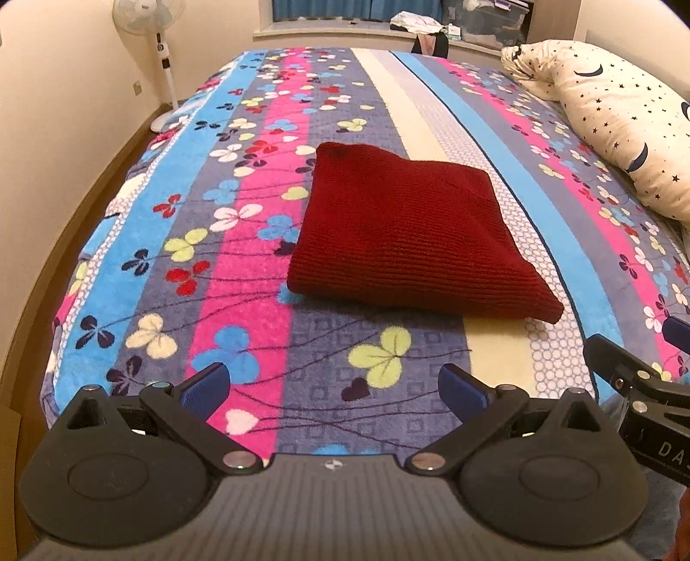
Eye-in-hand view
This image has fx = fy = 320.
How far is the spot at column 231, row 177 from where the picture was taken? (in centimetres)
54.9 centimetres
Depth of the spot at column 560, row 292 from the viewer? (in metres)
0.412 metres
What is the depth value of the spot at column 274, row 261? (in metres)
0.425 metres
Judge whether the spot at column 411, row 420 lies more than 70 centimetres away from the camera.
Nope
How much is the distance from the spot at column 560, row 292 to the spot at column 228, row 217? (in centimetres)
53.6 centimetres
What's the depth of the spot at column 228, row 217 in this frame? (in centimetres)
47.8 centimetres
